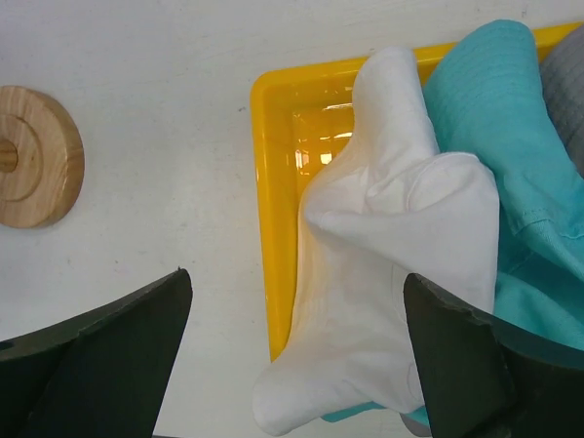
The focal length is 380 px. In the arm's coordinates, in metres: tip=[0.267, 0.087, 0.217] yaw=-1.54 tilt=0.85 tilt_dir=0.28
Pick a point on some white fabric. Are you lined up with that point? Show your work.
White fabric: at (395, 209)
Going straight down, the gripper lands at: (352, 252)
Offset right in the picture ~ 0.032 m
Offset up in the picture ~ 0.030 m
Picture right, in the arm's axes = (cos(yaw), sin(yaw)) = (cos(-1.54), sin(-1.54)) = (0.031, -1.000)
Picture up, in the arm's axes = (-sin(yaw), cos(yaw)) = (1.000, 0.031)
Move = offset right * picture right + offset up * picture up = 0.032 * (0.031, -1.000) + 0.030 * (1.000, 0.031) = (0.031, -0.031) m
Target = tip + move = (0.267, 0.087) + (0.031, -0.031) = (0.298, 0.056) m
Length of the move = sqrt(0.031**2 + (-0.031)**2) = 0.044 m
Lined up (within 0.02 m)? 0.044 >= 0.02, so no
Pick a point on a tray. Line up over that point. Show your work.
Tray: at (302, 114)
Going straight down, the gripper lands at: (352, 252)
Offset right in the picture ~ -0.058 m
Offset up in the picture ~ 0.115 m
Picture right, in the arm's axes = (cos(yaw), sin(yaw)) = (cos(-1.54), sin(-1.54)) = (0.031, -1.000)
Picture up, in the arm's axes = (-sin(yaw), cos(yaw)) = (1.000, 0.031)
Move = offset right * picture right + offset up * picture up = -0.058 * (0.031, -1.000) + 0.115 * (1.000, 0.031) = (0.113, 0.062) m
Target = tip + move = (0.267, 0.087) + (0.113, 0.062) = (0.380, 0.149) m
Length of the move = sqrt(0.113**2 + 0.062**2) = 0.129 m
Lined up already (within 0.02 m)? 0.129 >= 0.02, so no
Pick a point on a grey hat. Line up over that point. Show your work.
Grey hat: at (581, 70)
Going straight down, the gripper lands at: (352, 252)
Offset right in the picture ~ 0.133 m
Offset up in the picture ~ 0.110 m
Picture right, in the arm's axes = (cos(yaw), sin(yaw)) = (cos(-1.54), sin(-1.54)) = (0.031, -1.000)
Picture up, in the arm's axes = (-sin(yaw), cos(yaw)) = (1.000, 0.031)
Move = offset right * picture right + offset up * picture up = 0.133 * (0.031, -1.000) + 0.110 * (1.000, 0.031) = (0.114, -0.130) m
Target = tip + move = (0.267, 0.087) + (0.114, -0.130) = (0.381, -0.043) m
Length of the move = sqrt(0.114**2 + (-0.130)**2) = 0.173 m
Lined up already (within 0.02 m)? 0.173 >= 0.02, so no
